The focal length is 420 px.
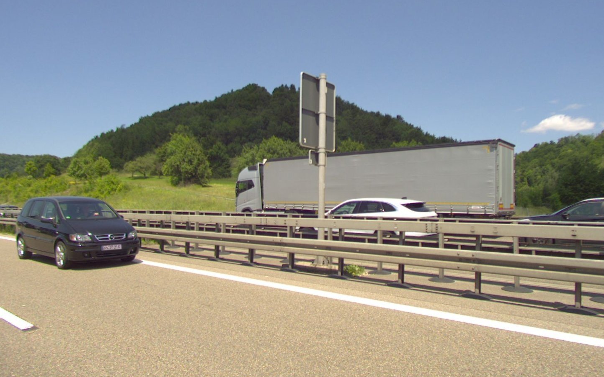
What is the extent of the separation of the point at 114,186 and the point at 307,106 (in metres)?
69.5

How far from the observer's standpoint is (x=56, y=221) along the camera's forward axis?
32.3 feet

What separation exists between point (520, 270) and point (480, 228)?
0.87 meters

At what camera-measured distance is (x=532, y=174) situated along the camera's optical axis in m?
16.3

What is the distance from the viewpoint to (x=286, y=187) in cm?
2541

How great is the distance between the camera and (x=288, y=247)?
8.73 meters

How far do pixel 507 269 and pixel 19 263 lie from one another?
1081 centimetres

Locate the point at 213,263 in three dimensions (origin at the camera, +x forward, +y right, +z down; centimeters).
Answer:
(1021, -218, 180)

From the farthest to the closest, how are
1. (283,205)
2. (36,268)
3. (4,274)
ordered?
(283,205), (36,268), (4,274)

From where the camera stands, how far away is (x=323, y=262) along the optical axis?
9201mm

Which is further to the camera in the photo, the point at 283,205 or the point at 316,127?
the point at 283,205

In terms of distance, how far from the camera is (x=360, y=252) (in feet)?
25.1

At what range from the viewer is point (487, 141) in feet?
56.9

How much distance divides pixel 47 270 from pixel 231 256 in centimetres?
464

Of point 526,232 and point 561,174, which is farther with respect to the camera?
point 561,174

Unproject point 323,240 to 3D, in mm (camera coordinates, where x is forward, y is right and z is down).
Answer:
(9233, 464, 1119)

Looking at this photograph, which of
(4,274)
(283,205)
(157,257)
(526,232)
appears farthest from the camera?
(283,205)

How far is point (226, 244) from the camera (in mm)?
9972

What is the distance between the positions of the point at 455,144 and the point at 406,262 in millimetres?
12633

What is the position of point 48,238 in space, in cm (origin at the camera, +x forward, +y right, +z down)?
(971, -595, 114)

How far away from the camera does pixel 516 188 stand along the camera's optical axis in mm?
16617

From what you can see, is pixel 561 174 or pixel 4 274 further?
pixel 561 174

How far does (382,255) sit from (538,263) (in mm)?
2406
